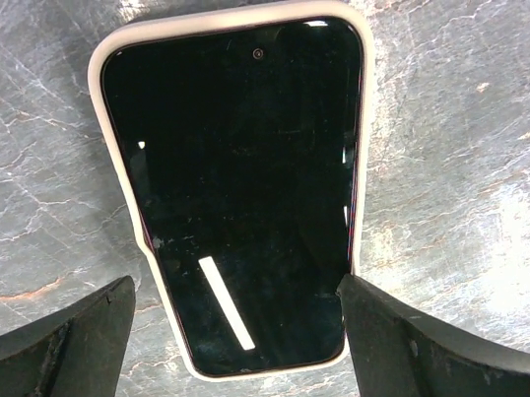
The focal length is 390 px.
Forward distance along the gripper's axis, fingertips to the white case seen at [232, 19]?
Roughly 2.5 cm
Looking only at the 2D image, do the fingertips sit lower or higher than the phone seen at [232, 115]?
Lower
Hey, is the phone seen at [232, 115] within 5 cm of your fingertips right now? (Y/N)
N
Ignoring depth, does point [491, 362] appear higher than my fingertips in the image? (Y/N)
N
